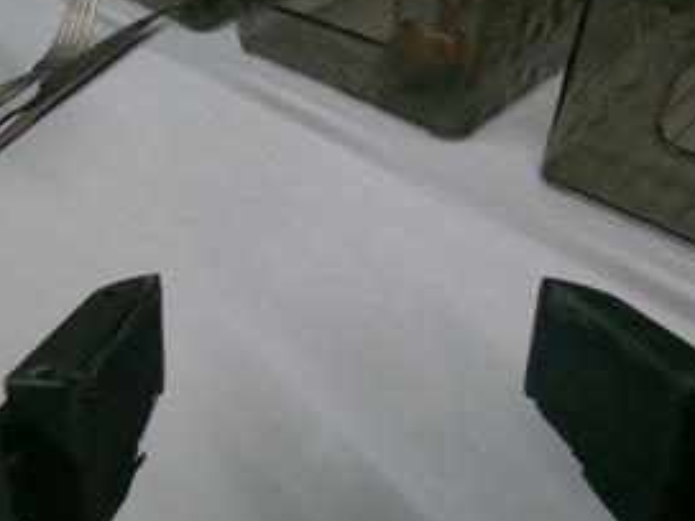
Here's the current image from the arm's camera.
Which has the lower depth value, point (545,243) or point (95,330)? Point (95,330) sits closer.
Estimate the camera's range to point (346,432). 14.7 cm or so.
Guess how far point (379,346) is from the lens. Around 16.6 cm.
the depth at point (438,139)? Maybe 24.1 cm.
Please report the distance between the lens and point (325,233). I'd estimate 20.1 cm.
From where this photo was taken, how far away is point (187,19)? 32.9 cm, roughly.
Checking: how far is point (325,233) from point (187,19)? Around 20.7 cm.
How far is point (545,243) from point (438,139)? ~7.1 cm
